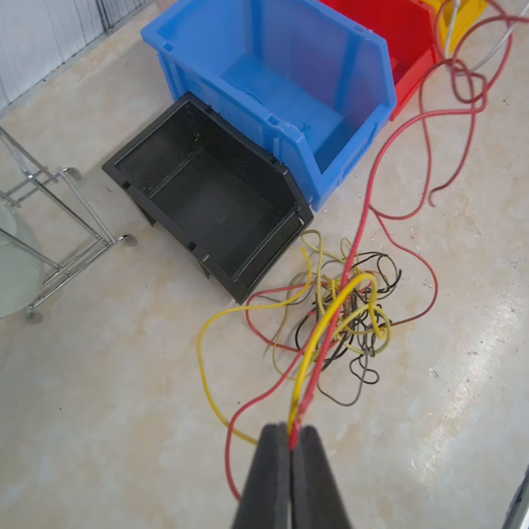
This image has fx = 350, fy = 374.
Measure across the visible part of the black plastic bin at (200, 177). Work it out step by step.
True size ~ 18.1 cm
Opposite edges: (149, 126), (281, 253)
Apparent size = sqrt((281 - 149)**2 + (253 - 126)**2) = 183 px
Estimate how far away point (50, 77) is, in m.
0.46
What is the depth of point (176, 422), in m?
0.33
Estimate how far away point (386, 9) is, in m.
0.43
